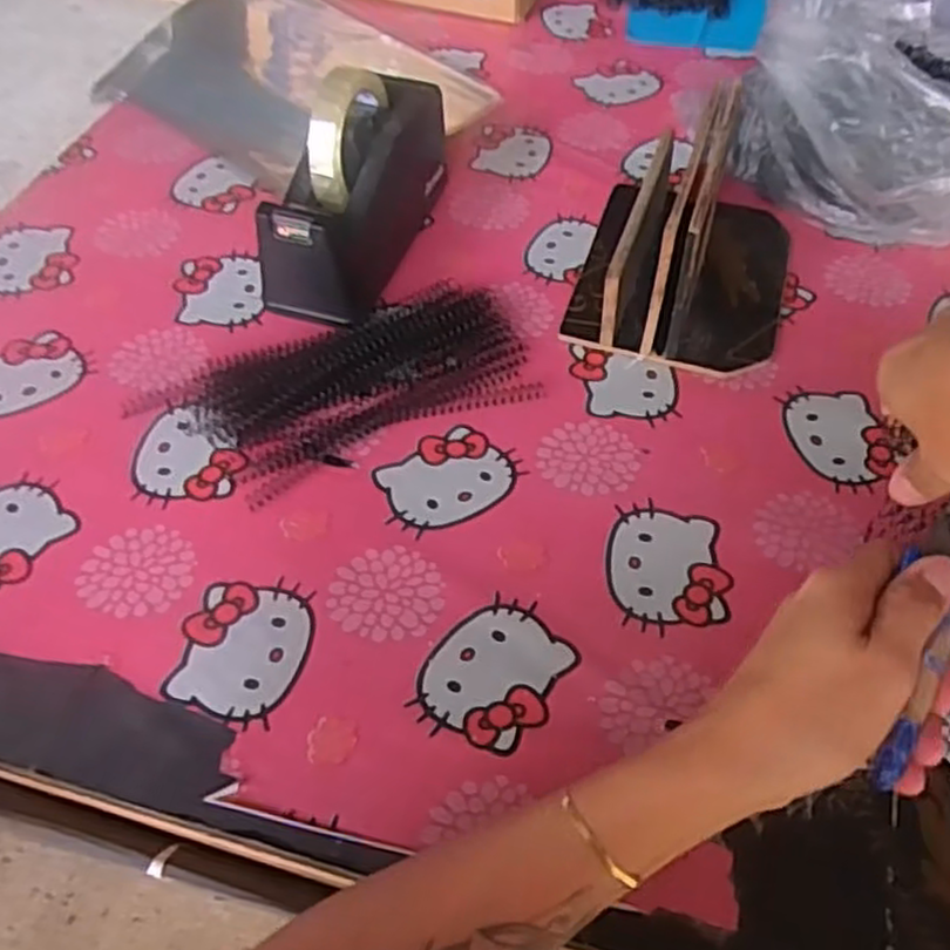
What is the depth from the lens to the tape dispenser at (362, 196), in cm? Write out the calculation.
Opposite edges: (412, 79), (290, 316)
True size parallel to the image plane ≈ 20.1 cm
Apparent size = √((412 − 290)² + (316 − 79)²) = 267 px
Focal length ≈ 850 px
Depth = focal length × true size ÷ apparent size = 850 × 20.1 ÷ 267 = 64.0 cm
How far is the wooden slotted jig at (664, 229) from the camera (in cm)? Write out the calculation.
Opposite edges: (723, 84), (723, 376)
True size parallel to the image plane ≈ 21.5 cm
Apparent size = 376 − 84 = 292 px
Depth = focal length × true size ÷ apparent size = 850 × 21.5 ÷ 292 = 62.6 cm
